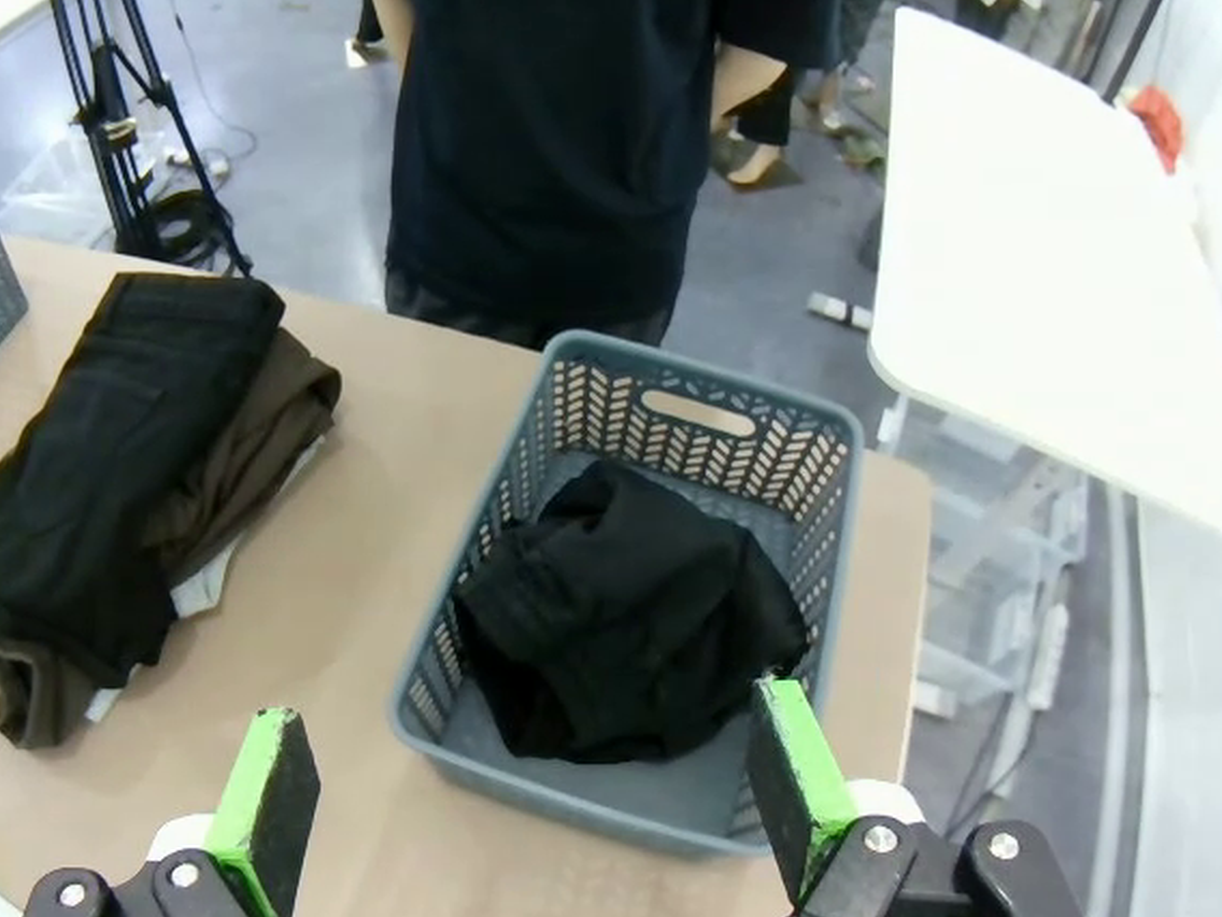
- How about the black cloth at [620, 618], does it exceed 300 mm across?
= Nope.
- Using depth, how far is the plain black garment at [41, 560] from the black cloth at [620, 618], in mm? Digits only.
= 385
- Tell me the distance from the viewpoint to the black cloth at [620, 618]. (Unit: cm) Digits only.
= 42.3
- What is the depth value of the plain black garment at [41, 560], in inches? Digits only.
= 17.6
